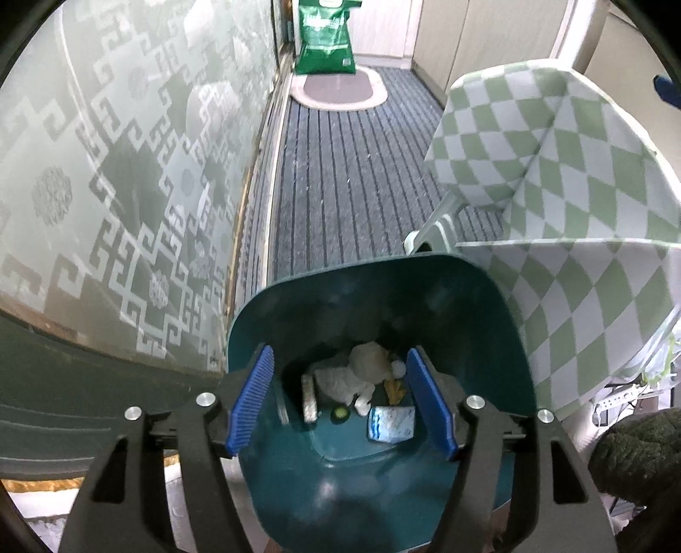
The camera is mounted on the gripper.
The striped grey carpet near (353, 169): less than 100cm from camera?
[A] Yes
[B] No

[A] Yes

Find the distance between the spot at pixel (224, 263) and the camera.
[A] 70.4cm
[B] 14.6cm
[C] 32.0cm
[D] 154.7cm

[C] 32.0cm

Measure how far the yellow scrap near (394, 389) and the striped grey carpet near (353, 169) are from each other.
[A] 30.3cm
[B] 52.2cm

[B] 52.2cm

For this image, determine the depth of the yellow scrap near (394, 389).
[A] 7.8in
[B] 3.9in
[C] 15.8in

[C] 15.8in

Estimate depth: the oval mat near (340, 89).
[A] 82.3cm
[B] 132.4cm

[A] 82.3cm

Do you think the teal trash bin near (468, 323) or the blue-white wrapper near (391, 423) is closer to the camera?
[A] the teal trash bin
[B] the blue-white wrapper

[A] the teal trash bin

